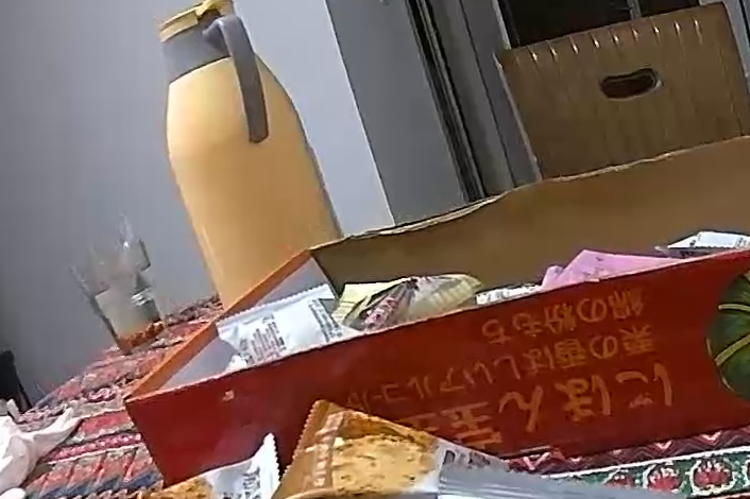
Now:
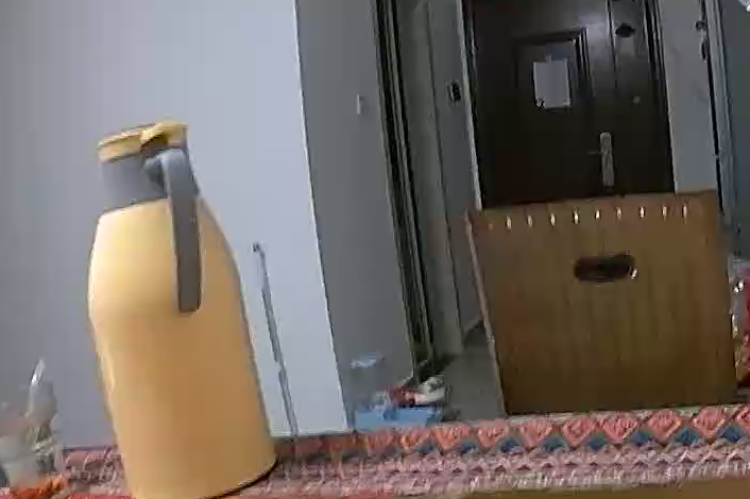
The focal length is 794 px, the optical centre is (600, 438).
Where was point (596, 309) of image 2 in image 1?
[626, 120]
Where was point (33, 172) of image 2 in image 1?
[73, 123]
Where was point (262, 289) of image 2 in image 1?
hidden
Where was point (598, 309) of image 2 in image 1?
[628, 120]
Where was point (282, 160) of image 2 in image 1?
[315, 59]
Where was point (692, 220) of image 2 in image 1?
[704, 31]
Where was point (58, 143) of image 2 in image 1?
[93, 91]
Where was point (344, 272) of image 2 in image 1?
[394, 153]
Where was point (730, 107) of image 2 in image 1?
out of view
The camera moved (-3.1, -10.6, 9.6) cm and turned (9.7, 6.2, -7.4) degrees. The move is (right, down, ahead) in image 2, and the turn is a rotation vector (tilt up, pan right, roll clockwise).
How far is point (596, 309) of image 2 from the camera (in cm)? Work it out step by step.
In image 1: (626, 120)
Lens distortion: too large to triangulate
Depth by eye ≈ 116.9 cm
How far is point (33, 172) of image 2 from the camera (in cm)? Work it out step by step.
In image 1: (73, 123)
Lens distortion: too large to triangulate
Depth by eye ≈ 254.6 cm
